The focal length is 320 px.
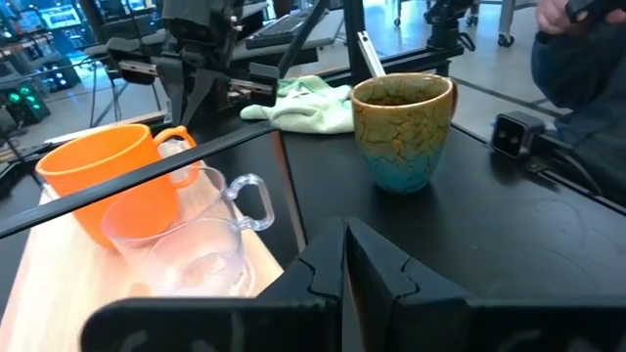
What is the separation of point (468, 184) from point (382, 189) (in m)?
0.096

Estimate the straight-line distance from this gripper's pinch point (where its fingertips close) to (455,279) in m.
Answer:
0.193

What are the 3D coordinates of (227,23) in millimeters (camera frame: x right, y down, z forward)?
(-93, -164, 333)

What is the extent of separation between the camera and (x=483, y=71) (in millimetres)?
3055

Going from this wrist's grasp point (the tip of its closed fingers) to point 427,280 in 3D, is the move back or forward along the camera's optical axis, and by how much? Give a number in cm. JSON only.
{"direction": "back", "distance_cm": 4.6}

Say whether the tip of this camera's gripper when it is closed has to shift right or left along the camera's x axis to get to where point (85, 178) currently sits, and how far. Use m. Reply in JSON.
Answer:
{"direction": "left", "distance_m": 0.181}

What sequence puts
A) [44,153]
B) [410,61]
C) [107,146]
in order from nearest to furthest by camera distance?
1. [107,146]
2. [44,153]
3. [410,61]

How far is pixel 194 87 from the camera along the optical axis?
34.4 cm

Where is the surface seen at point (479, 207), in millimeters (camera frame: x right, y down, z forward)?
(169, 29, 324)

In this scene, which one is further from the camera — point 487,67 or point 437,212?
point 487,67

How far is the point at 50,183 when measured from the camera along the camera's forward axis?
0.233 m

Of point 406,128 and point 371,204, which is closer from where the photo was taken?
point 406,128

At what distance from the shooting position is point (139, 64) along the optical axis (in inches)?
13.84

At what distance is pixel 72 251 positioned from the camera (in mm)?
299

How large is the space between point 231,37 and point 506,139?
0.347 metres

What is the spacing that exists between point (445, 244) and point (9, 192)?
684 mm

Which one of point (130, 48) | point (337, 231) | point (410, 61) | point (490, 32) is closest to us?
point (337, 231)

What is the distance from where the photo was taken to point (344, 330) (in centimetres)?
23.6

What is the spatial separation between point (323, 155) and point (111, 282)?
29.6 centimetres

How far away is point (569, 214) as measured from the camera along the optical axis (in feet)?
0.978

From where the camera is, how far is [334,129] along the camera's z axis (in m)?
0.511

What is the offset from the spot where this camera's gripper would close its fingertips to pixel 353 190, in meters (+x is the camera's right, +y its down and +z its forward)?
(0.035, -0.006, 0.272)

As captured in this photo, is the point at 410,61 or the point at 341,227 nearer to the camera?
the point at 341,227

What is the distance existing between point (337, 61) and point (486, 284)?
81.6cm

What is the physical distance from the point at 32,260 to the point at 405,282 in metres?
0.372

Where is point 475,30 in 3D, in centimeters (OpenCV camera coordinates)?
(222.4, -206.2, 435.7)

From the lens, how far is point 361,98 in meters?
0.359
